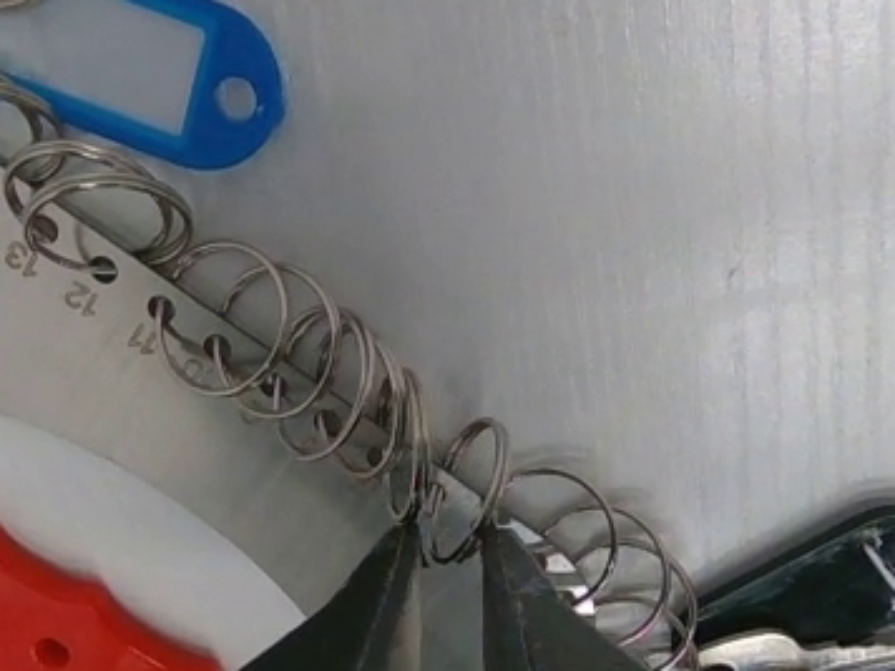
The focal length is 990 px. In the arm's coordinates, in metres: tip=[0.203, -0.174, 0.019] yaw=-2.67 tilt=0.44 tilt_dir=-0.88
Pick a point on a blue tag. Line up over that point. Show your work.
Blue tag: at (237, 91)
Going straight down, the gripper lands at: (452, 519)
Error right in the image ≈ -0.029 m
Error up in the image ≈ 0.064 m
Image right, in the arm's axes = (cos(yaw), sin(yaw)) = (cos(-2.67), sin(-2.67)) = (-0.891, -0.454)
Image up, in the arm's axes = (-sin(yaw), cos(yaw)) = (0.454, -0.891)
Move = error right · image right + error up · image up = -0.029 · (-0.891, -0.454) + 0.064 · (0.454, -0.891) = (0.055, -0.044) m
New position = tip + move = (0.203, -0.174) + (0.055, -0.044) = (0.258, -0.218) m
Length of the move = √(0.055² + (-0.044)²) = 0.070 m
Lined up to begin with (within 0.02 m)? 0.070 ≥ 0.02, so no
